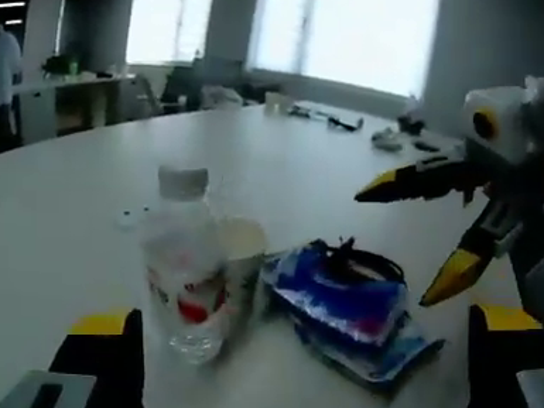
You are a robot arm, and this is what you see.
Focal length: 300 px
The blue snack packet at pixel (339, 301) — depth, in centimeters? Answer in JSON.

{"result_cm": 28.3}

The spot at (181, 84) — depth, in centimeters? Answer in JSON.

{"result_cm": 249.9}

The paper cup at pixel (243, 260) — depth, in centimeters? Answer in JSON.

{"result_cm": 25.6}

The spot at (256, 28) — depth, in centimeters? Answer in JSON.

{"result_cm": 264.1}

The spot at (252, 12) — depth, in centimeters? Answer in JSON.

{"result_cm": 258.8}

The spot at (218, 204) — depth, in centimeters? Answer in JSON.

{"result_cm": 51.5}

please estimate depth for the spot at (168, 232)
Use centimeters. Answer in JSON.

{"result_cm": 17.8}

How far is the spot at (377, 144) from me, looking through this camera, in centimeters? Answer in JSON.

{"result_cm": 106.8}

